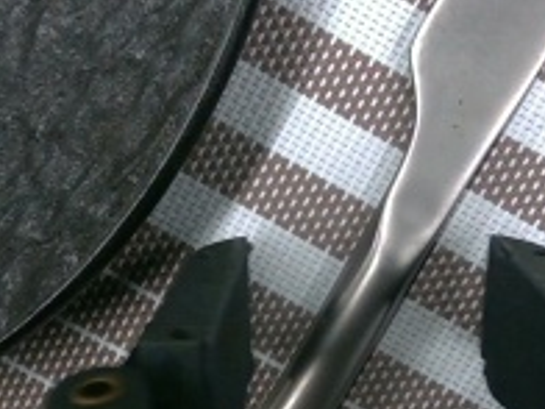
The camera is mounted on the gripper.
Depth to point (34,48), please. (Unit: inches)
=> about 4.5 in
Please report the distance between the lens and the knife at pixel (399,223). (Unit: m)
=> about 0.112 m
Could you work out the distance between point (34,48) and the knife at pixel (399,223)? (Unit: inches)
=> about 2.9 in
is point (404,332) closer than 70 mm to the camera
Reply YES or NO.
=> NO
